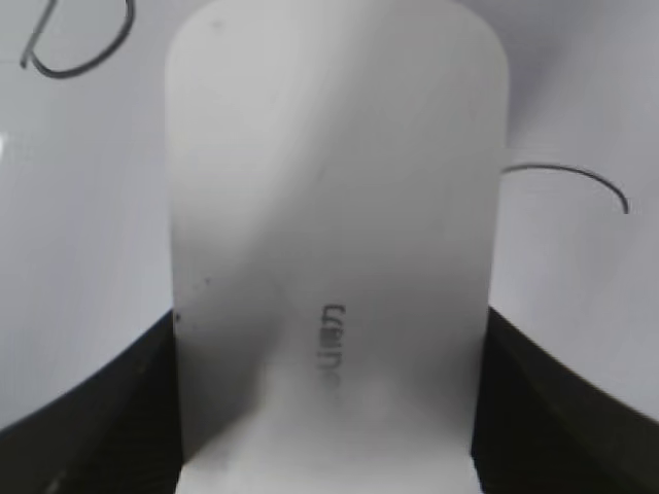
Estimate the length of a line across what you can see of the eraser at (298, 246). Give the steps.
Actual size ≈ 6.2 cm
Edges: (172, 246), (492, 246)
Apparent size = 492 - 172 = 320 px
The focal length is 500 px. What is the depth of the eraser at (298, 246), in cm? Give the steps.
Depth = focal length · actual size / apparent size = 500 · 6.2 / 320 = 9.7 cm
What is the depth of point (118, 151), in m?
0.212
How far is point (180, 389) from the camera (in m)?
0.100
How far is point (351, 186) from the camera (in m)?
0.096
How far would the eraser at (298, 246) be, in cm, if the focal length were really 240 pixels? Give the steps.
Depth = focal length · actual size / apparent size = 240 · 6.2 / 320 = 4.7 cm
